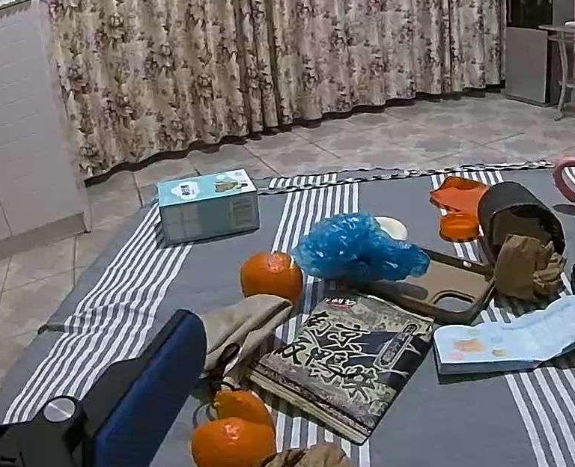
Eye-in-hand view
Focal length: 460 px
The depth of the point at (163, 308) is 1.2ft.
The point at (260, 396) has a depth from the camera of 0.9ft.
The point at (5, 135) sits 4.8ft from the camera.
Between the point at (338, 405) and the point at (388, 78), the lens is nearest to the point at (338, 405).
